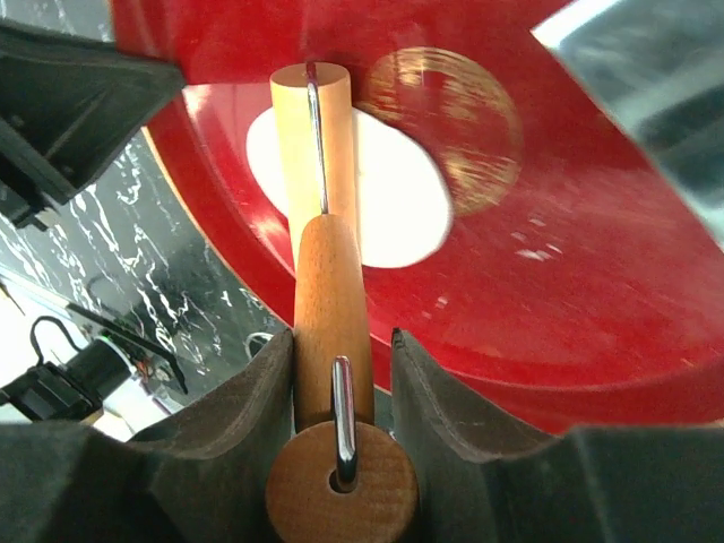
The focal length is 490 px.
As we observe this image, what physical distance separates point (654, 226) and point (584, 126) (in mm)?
44

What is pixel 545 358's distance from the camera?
0.783 feet

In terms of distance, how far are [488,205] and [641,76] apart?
74 millimetres

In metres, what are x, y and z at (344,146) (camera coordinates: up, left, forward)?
(0.050, 0.007, 0.197)

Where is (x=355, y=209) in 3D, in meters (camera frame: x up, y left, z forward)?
(0.027, 0.003, 0.217)

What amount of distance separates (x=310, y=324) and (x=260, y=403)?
54 millimetres

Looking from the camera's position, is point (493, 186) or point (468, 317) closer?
point (493, 186)

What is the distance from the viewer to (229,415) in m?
0.082

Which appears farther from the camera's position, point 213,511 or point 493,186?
point 493,186

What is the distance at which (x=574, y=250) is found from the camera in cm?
19.5

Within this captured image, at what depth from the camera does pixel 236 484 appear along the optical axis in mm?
72

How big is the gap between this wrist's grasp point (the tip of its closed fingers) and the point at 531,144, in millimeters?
101

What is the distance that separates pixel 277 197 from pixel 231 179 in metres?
0.034

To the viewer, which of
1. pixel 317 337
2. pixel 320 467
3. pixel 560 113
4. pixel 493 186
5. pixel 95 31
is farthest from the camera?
pixel 95 31

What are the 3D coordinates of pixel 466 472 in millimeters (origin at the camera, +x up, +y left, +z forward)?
(-25, -13, 60)

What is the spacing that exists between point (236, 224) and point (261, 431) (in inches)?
8.66

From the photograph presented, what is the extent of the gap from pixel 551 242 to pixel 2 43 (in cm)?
22.2

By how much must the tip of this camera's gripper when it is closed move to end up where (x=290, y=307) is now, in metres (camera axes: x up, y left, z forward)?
(-0.003, 0.035, 0.159)

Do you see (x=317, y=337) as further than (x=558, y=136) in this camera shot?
No

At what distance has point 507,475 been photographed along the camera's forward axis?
4.6 cm

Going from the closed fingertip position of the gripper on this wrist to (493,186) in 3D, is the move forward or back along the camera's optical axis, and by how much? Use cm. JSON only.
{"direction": "forward", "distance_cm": 4.7}

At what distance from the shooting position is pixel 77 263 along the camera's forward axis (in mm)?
504

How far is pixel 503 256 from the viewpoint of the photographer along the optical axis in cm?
21.4

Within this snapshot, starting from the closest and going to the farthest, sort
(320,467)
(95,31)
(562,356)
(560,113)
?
(320,467), (560,113), (562,356), (95,31)

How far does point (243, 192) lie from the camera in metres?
0.282

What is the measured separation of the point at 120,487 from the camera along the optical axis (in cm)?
4.3

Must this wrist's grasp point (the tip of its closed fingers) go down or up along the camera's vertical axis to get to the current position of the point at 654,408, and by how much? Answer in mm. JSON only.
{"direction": "down", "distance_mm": 39}
